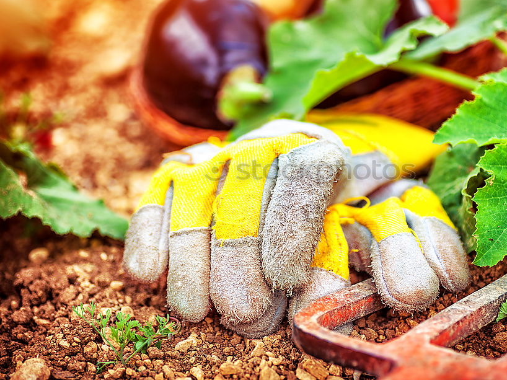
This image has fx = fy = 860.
What size is the green sprout in soil at (125, 333) along its longest edge? Use mm.
Answer:
56mm
Given the yellow and leather work glove at (265, 216) and the red tomato at (443, 2), return the one farther from the camera.
Answer:
The red tomato
